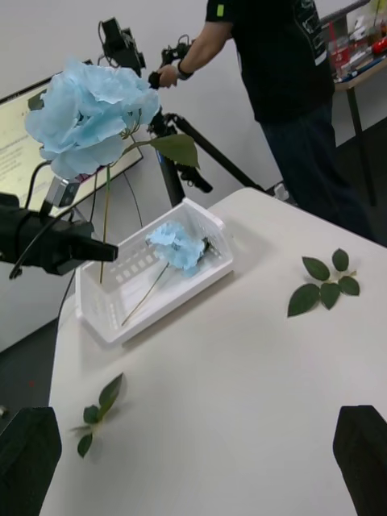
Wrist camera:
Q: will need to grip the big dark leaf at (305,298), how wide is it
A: 0.039 metres
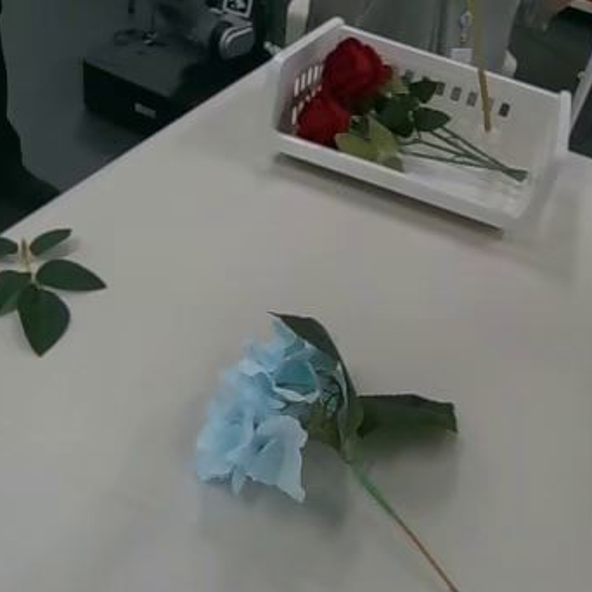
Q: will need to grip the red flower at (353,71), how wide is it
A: 0.083 metres
